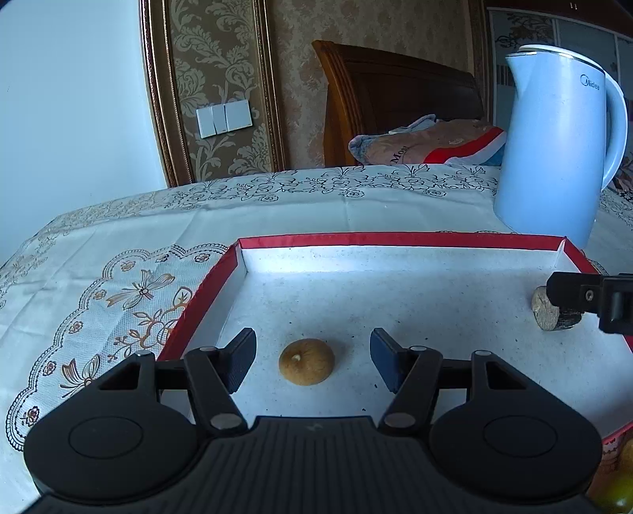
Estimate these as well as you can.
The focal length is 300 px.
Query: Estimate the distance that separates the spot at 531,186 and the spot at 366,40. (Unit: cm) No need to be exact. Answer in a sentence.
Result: That's roughly 126cm.
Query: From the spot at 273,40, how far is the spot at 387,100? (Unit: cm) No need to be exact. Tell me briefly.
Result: About 57cm, straight-line.
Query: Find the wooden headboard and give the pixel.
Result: 395,91
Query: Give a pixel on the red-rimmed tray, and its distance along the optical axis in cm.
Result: 395,239, 24cm
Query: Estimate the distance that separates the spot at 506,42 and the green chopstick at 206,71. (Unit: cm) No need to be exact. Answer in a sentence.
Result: I don't see the green chopstick anywhere in the frame.
